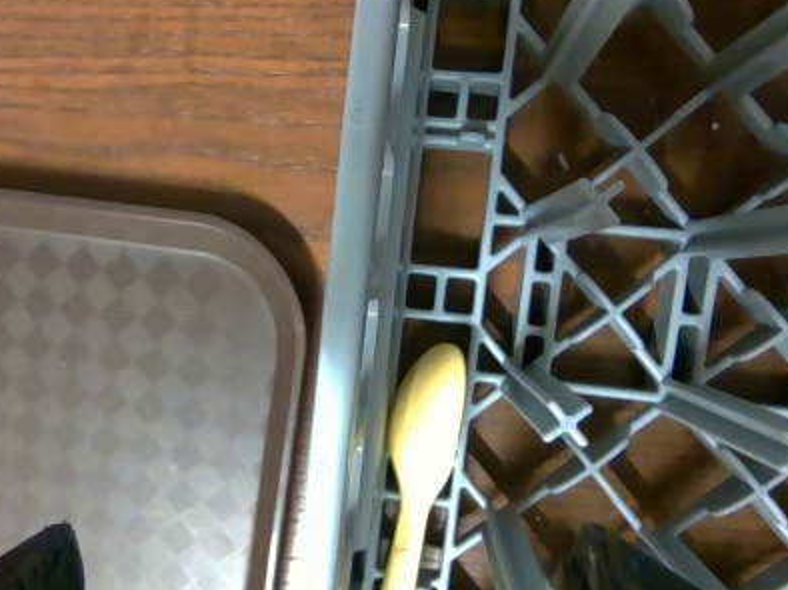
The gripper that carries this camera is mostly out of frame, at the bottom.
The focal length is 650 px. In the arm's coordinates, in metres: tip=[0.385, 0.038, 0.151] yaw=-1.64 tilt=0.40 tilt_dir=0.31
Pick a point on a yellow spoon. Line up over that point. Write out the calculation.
Yellow spoon: pixel (427, 417)
Where the gripper would land: (355, 472)
Offset right in the picture: about 0.018 m
Offset up in the picture: about 0.003 m
Picture right, in the arm's axes = (cos(yaw), sin(yaw)) = (cos(-1.64), sin(-1.64)) = (-0.069, -0.998)
Picture up, in the arm's axes = (-sin(yaw), cos(yaw)) = (0.998, -0.069)
Move = offset right * picture right + offset up * picture up = 0.018 * (-0.069, -0.998) + 0.003 * (0.998, -0.069) = (0.002, -0.018) m
Goal = tip + move = (0.385, 0.038) + (0.002, -0.018) = (0.387, 0.020) m
Distance to move = sqrt(0.002^2 + (-0.018)^2) = 0.018 m
Lined up before the move (within 0.02 m)? 0.018 < 0.02, so yes
